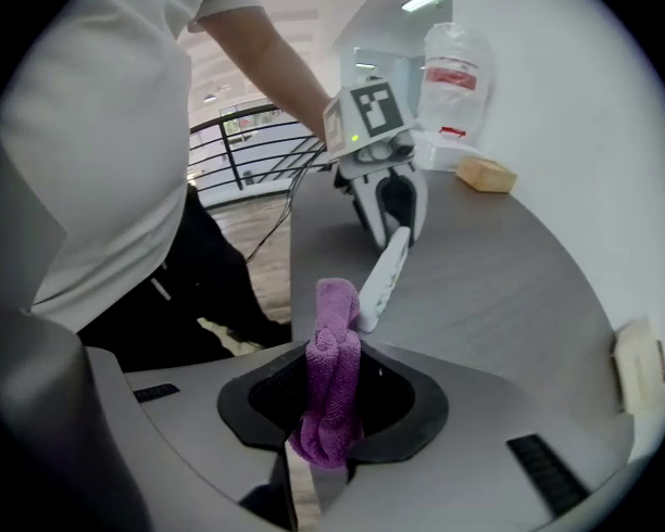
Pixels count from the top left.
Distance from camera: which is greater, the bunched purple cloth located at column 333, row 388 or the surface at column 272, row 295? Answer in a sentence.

Of the bunched purple cloth located at column 333, row 388 and the surface at column 272, row 295, the one sitting further away is the surface at column 272, row 295.

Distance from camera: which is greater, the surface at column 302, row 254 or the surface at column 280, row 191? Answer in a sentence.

Of the surface at column 302, row 254 and the surface at column 280, row 191, the one sitting further away is the surface at column 280, row 191.

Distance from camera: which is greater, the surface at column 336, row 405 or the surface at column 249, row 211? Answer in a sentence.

Of the surface at column 336, row 405 and the surface at column 249, row 211, the one sitting further away is the surface at column 249, row 211.

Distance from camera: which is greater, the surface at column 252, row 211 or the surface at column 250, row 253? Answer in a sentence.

Of the surface at column 252, row 211 and the surface at column 250, row 253, the one sitting further away is the surface at column 252, row 211.

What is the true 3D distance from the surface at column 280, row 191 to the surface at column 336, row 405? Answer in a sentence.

The estimated distance from the surface at column 336, row 405 to the surface at column 280, row 191 is 2.29 m.

